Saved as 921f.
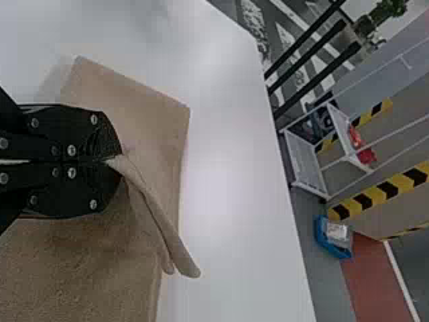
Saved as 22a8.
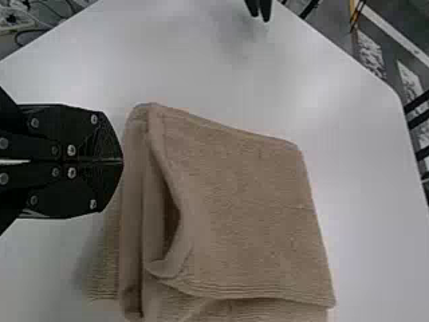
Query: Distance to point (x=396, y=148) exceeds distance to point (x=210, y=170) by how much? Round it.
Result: 0.28m
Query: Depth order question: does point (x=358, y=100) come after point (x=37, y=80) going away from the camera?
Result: yes
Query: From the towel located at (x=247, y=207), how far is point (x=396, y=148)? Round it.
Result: 0.43m
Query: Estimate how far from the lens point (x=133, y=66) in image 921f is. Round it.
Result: 0.50m
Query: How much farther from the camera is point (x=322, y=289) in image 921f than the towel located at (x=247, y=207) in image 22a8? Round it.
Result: 1.53m
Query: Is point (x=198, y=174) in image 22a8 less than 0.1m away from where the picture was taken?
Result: no
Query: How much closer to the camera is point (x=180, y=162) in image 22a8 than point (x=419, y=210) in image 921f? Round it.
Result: 1.92m
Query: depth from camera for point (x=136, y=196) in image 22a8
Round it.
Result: 0.24m
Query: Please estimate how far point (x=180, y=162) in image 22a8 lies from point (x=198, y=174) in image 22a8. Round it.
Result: 0.02m
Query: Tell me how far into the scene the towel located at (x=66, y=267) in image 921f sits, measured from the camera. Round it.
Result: 0.27m
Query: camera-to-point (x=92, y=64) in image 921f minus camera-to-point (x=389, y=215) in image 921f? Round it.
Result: -1.83m
